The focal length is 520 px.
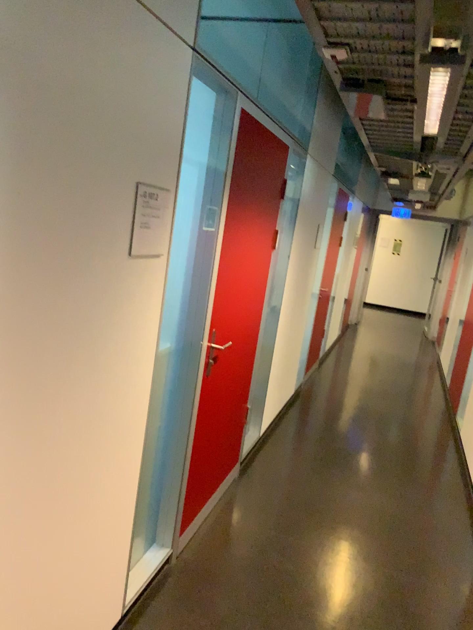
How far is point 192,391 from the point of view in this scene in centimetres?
242

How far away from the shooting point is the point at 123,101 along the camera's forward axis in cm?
137

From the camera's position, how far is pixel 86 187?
1286mm

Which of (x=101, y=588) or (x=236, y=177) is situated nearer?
(x=101, y=588)

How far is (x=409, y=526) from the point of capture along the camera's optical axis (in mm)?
3127

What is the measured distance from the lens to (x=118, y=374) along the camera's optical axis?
1.64 m

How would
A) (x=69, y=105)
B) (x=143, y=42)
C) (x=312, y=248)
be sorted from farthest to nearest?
(x=312, y=248) > (x=143, y=42) > (x=69, y=105)

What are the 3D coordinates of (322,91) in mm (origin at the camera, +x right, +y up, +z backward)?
(637, 1590, -3840)

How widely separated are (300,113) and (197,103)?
5.60 feet

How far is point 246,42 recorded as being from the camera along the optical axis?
358 cm

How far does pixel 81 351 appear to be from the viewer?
1.42 meters

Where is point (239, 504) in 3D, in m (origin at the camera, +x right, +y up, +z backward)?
(0.02, -1.16, -3.09)

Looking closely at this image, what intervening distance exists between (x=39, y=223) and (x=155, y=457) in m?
1.44

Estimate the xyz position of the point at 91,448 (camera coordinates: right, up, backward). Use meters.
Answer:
(-0.43, -0.42, -1.56)

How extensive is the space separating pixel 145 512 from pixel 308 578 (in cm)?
90

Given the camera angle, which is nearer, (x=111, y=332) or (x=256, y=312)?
(x=111, y=332)

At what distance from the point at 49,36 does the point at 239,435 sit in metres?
2.71

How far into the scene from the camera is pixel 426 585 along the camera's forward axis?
260 cm

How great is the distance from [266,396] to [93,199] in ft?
9.41

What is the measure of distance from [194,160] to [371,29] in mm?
804

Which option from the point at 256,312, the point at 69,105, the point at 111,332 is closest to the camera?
the point at 69,105

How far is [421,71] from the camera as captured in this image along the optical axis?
2055mm

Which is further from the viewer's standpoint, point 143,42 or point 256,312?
point 256,312
